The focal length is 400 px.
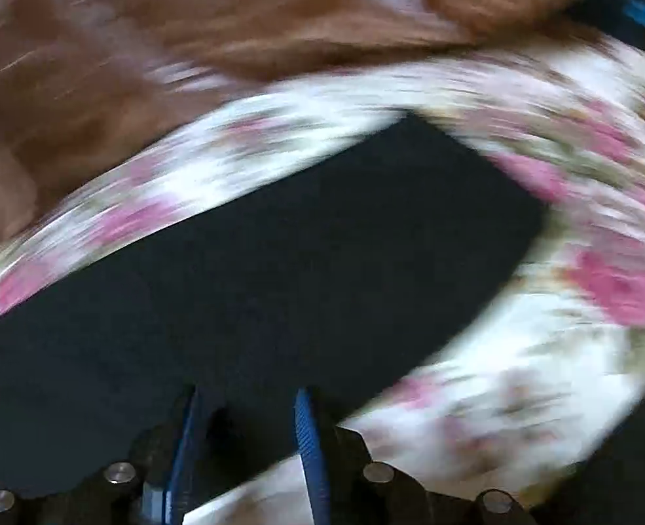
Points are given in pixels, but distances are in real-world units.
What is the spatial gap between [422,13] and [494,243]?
25.6 cm

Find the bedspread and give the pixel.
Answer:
[616,257]

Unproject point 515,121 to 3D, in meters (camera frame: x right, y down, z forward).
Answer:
(0.149, -0.105, 0.267)

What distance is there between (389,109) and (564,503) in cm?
27.9

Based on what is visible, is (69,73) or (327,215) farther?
(69,73)

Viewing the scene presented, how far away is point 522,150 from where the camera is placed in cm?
24.2

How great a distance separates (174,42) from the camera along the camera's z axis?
33.9 centimetres

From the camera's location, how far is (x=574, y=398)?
0.435ft

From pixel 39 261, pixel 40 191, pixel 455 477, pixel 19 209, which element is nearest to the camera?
pixel 455 477

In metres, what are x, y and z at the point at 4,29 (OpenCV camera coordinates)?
(-0.241, -0.199, 0.208)

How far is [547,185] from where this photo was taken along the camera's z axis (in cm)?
21.8

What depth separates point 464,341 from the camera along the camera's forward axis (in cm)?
16.1

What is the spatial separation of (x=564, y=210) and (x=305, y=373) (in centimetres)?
17.3

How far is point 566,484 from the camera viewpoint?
109 mm

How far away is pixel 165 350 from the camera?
0.172 meters

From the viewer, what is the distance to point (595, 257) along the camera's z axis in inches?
7.02

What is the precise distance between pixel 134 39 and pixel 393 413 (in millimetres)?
375

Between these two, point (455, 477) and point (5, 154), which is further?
point (5, 154)
